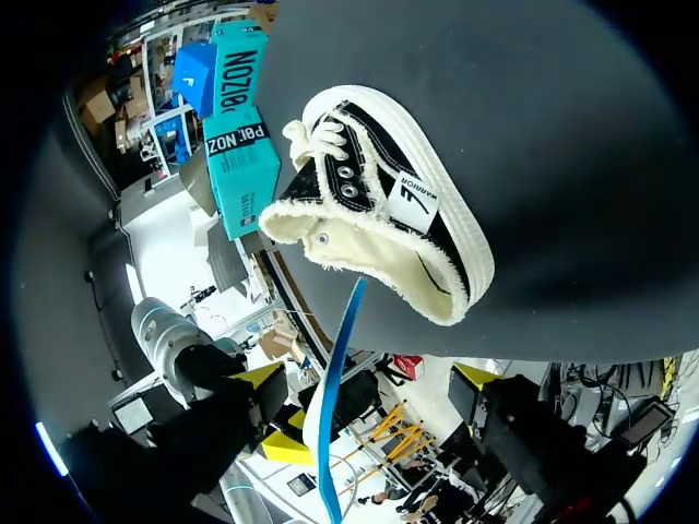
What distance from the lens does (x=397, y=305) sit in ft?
1.029

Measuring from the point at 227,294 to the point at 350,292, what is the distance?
323.3 cm

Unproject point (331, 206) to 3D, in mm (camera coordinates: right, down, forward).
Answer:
(-19, -42, 129)

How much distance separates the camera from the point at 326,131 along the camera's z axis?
0.156m

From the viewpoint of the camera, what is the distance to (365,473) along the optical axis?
8.796 ft

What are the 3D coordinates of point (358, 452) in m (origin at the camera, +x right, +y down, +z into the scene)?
(-0.081, 2.809, 2.922)

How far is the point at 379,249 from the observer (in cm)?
20.8

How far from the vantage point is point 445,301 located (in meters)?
0.192

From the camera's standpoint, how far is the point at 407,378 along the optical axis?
2.107 metres

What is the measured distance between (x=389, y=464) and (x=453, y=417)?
1.372 meters

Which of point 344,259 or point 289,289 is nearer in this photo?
point 344,259

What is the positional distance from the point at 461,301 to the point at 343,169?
126 millimetres

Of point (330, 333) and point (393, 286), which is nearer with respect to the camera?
point (393, 286)

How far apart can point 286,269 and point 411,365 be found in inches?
50.46

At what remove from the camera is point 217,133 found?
0.360m

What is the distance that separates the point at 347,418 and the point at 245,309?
2205 millimetres

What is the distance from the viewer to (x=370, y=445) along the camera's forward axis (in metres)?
2.789

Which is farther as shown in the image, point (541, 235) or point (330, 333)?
point (330, 333)

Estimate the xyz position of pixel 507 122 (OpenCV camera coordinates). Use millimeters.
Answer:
(97, -105, 106)

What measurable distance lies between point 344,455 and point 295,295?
336.7 centimetres

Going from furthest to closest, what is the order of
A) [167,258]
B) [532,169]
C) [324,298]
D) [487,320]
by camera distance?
[167,258] → [324,298] → [487,320] → [532,169]

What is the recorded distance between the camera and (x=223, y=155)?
0.362 m

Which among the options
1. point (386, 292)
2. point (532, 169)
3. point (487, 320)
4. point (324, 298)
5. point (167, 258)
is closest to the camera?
point (532, 169)
